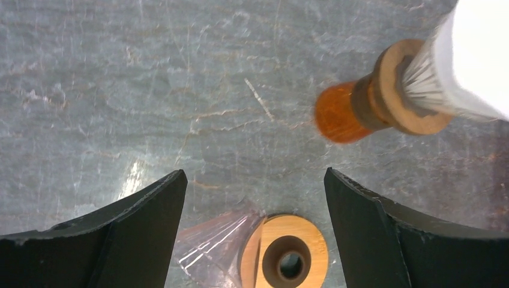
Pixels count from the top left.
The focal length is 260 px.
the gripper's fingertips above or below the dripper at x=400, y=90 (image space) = below
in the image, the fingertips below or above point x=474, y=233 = above
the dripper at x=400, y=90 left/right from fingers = 14 cm to the right
